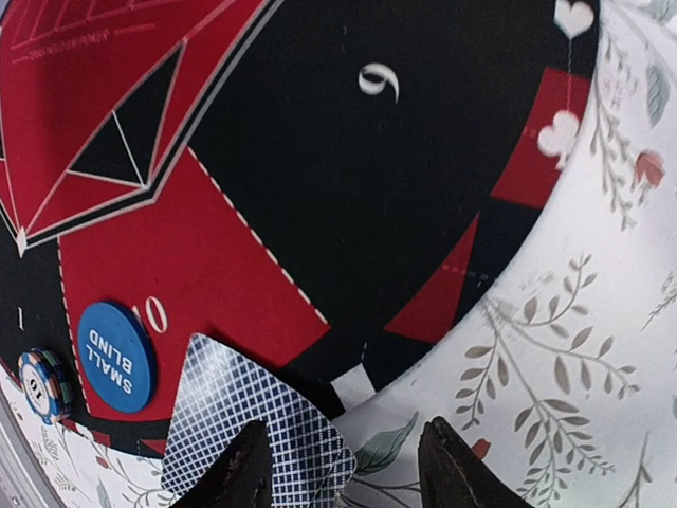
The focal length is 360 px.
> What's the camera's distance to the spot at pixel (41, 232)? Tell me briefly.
The depth is 13.8 cm.
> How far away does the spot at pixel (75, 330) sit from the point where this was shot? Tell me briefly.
About 13.3 cm from the camera.
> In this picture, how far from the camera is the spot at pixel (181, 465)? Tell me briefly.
Somewhere near 11.7 cm.
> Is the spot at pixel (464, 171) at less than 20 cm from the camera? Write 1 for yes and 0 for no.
1
